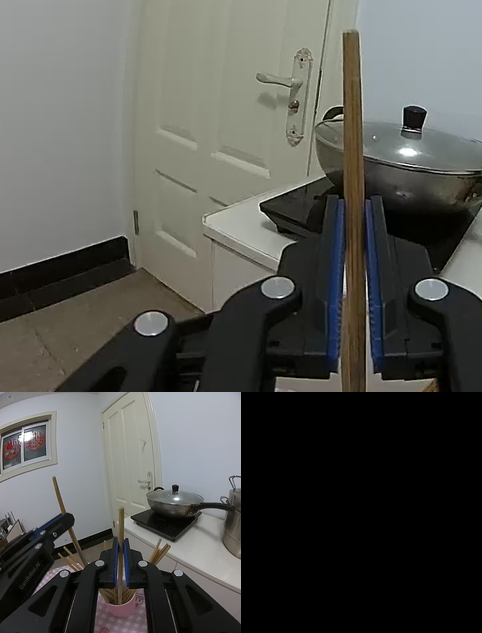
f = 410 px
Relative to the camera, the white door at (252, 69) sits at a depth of 43 in.
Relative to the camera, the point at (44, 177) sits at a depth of 57 in.
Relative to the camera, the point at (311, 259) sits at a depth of 4 in.
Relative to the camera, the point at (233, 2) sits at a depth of 43 in.
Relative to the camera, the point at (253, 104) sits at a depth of 44 in.
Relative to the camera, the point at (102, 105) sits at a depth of 60 in.
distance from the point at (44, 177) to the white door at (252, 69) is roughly 36 in
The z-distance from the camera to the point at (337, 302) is 3 in.
